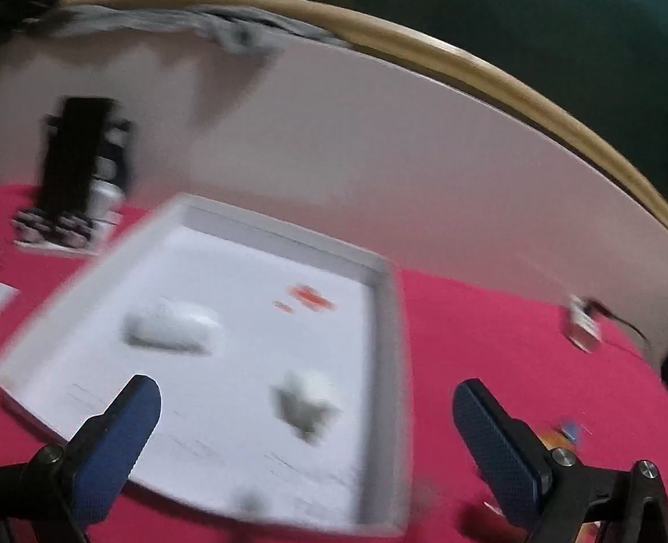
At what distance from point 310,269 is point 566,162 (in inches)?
15.86

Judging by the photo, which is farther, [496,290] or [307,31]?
[496,290]

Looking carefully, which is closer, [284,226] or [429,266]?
[284,226]

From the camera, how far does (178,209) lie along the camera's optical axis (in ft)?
1.229

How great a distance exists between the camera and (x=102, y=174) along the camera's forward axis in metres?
0.327

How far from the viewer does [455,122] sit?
384 mm

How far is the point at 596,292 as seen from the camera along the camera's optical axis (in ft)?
1.822

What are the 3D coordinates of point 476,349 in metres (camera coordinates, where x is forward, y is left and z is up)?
(0.372, -0.162, -0.086)

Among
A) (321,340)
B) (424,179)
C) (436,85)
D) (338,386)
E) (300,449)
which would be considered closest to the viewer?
(300,449)

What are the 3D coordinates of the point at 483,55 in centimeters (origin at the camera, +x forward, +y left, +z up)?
(52.0, -28.1, 39.7)

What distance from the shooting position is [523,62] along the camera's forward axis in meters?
0.531

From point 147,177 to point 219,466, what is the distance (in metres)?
0.346

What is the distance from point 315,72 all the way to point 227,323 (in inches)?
10.96

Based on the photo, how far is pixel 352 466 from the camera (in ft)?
0.699

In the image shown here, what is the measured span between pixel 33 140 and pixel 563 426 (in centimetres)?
70.9

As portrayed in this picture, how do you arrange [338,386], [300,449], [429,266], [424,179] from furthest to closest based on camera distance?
[429,266] → [424,179] → [338,386] → [300,449]

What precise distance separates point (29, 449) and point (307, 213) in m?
0.379

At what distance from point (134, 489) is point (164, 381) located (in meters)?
0.086

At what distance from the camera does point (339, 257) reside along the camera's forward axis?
15.85 inches

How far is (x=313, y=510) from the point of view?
0.178 metres

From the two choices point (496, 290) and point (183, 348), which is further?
point (496, 290)

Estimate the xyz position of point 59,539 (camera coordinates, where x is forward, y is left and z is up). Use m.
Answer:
(0.035, 0.049, -0.049)

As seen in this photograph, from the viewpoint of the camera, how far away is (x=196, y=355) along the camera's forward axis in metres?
0.250
